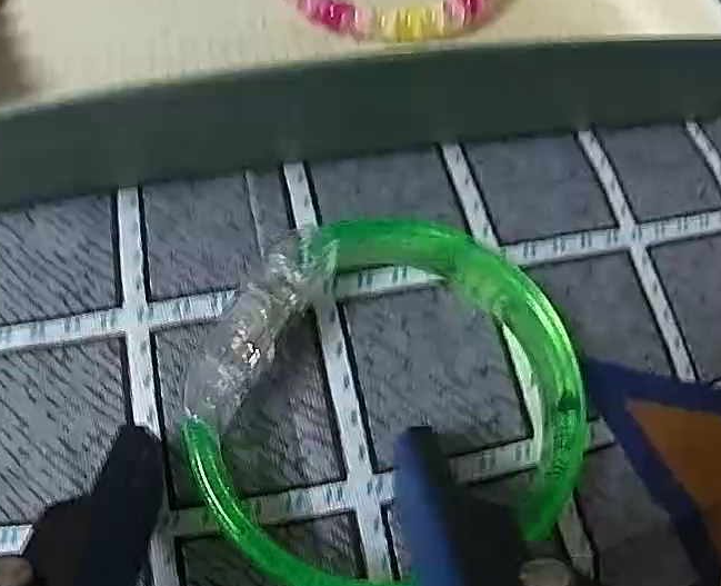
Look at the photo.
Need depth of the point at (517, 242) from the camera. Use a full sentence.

The depth at the point at (517, 242) is 0.156 metres.

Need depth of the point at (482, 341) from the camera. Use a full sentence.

The depth at the point at (482, 341) is 0.145 metres.

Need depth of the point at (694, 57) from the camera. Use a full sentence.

The depth at the point at (694, 57) is 0.154 metres.

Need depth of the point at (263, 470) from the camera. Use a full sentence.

The depth at the point at (263, 470) is 0.127 metres.

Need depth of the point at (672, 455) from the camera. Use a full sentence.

The depth at the point at (672, 455) is 0.138 metres.

